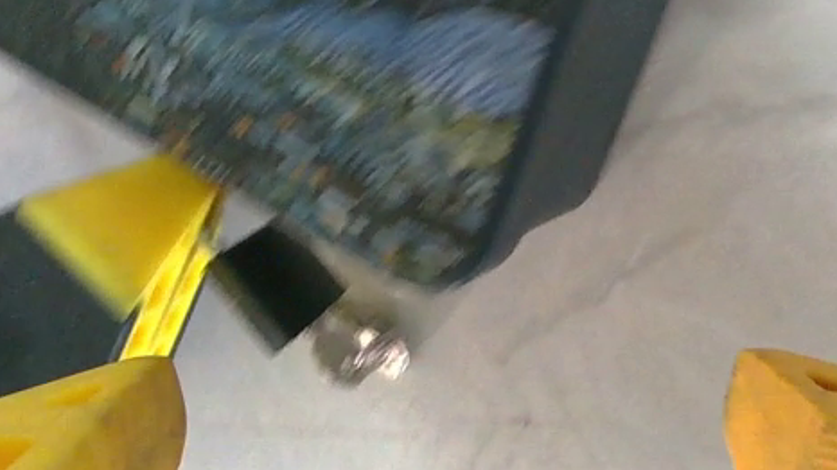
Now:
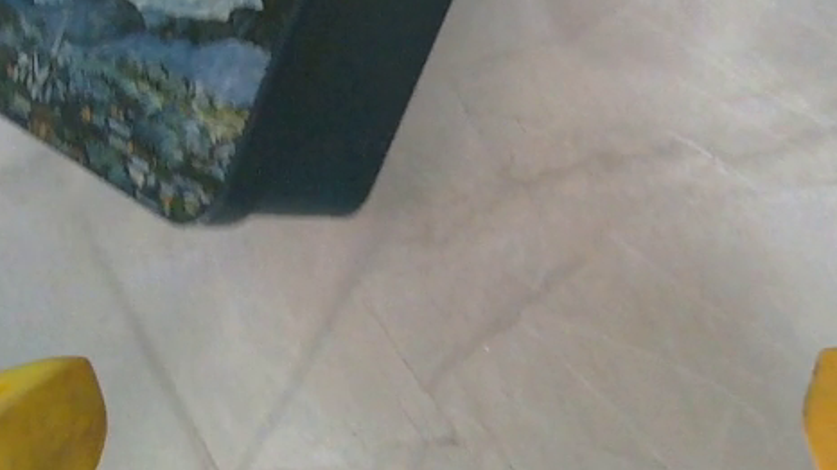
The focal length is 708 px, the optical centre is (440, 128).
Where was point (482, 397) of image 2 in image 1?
[562, 377]
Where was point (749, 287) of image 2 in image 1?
out of view
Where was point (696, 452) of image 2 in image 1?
hidden
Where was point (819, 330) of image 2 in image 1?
out of view
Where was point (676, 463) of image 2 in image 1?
out of view
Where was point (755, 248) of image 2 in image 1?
out of view
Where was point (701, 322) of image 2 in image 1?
out of view
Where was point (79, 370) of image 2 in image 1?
on the gripper
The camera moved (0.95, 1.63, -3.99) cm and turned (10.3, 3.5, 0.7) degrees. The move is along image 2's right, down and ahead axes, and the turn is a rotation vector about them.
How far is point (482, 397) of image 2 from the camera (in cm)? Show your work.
Match in image 1: (562, 377)
Lens distortion: small
Without the rotation = (562, 377) rotated by (-10.3, -3.5, -0.7) degrees = (530, 527)
Disparity in y = 527 - 397 = 130 px
Pixels from centre = 527 - 128 = 399 px
Depth = (focal length · move down - pixels from centre · move ahead) / disparity = (708 · 1.63 - 399 · (-3.99)) / 130 = (1154.04 - (-1592.01)) / 130 = 2746.05 / 130 = 21.1 cm
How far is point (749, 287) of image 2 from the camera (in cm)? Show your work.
Match in image 1: out of view, so can't triangulate
Depth by eye ≈ 18.8 cm
